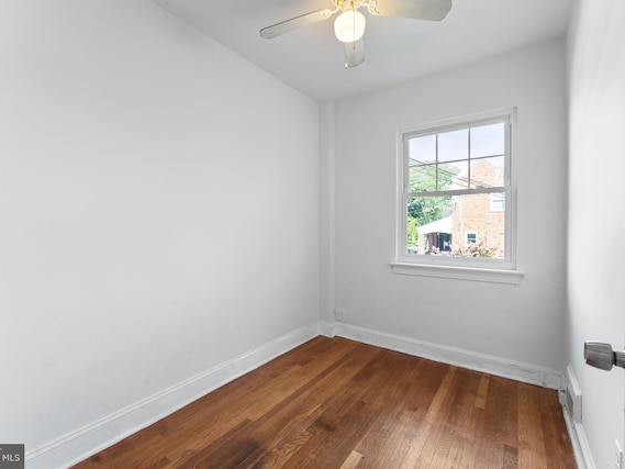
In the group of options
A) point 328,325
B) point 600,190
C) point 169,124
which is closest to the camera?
point 600,190

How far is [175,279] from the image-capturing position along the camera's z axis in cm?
207

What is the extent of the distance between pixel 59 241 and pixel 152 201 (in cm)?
53

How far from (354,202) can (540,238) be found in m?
1.60

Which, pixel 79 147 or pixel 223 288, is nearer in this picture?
pixel 79 147

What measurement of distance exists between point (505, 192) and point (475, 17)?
1314mm

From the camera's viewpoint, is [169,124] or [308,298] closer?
[169,124]

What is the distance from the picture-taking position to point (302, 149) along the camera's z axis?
3.26 meters

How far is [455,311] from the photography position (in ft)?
9.28

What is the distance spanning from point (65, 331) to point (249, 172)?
5.45 feet

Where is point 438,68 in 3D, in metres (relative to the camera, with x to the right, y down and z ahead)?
(1.09, -1.43, 2.77)

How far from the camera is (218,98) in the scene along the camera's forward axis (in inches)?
92.7

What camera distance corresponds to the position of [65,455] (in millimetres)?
1546

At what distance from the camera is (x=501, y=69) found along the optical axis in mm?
2581

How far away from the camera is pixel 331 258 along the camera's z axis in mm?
3437

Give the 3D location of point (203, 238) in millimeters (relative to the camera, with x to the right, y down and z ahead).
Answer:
(-794, 32, 2260)

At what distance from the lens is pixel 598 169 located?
148cm

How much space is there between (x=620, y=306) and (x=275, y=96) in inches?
108

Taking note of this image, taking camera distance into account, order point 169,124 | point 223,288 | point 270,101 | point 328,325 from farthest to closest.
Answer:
1. point 328,325
2. point 270,101
3. point 223,288
4. point 169,124

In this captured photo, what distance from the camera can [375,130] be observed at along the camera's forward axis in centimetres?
318

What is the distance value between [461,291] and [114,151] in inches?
111

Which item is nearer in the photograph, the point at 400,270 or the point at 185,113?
the point at 185,113

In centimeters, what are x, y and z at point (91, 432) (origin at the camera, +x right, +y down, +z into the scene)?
(-119, 106, 164)
